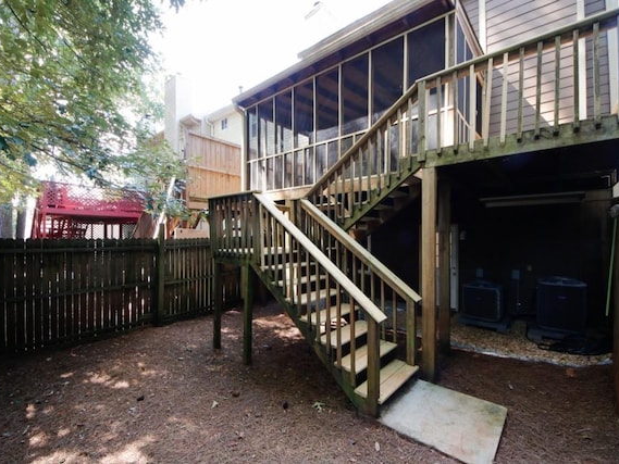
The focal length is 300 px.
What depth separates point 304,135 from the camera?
6940 millimetres

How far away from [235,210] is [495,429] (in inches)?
144

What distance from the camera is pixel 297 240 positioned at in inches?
136

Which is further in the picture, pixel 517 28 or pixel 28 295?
pixel 517 28

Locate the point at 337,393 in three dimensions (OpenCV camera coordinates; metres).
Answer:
(0.30, 1.72, 3.14)

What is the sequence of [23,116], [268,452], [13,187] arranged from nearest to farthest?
[268,452] < [23,116] < [13,187]

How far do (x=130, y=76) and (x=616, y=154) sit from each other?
22.1 feet

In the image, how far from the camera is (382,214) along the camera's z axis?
4772 millimetres

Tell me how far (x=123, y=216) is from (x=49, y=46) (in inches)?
274

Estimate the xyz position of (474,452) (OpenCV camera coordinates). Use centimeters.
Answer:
(126, 168, 222)

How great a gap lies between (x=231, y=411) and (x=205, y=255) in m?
3.87

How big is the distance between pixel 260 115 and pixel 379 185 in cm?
481

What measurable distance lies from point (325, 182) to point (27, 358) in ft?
15.5

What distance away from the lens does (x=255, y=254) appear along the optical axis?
148 inches

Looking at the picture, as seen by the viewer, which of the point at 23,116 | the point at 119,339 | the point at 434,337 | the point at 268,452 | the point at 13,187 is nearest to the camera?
the point at 268,452

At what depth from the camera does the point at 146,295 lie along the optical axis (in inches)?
214

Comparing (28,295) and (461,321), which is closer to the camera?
(28,295)

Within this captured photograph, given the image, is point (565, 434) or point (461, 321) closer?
point (565, 434)

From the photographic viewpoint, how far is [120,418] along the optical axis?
2790 millimetres

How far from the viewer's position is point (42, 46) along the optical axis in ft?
11.9

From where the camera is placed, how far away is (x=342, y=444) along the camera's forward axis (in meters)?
2.39

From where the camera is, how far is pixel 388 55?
5.42m

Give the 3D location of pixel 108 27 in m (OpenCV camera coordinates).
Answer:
(-2.63, -2.68, 3.98)
